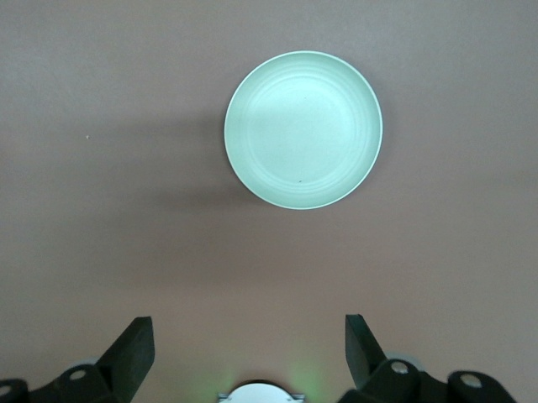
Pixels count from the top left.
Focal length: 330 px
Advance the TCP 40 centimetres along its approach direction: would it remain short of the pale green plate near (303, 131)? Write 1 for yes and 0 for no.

0

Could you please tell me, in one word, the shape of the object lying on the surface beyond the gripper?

Round

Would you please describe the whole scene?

A single pale green plate rests on a plain, greyish-brown surface, with soft shadows to its left. Two black gripper fingers reach in from the bottom corners, and a white, rounded part shows between them at the bottom edge.

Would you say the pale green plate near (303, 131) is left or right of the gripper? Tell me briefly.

My answer: right.

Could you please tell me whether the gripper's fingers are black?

Yes, the gripper's fingers are black.

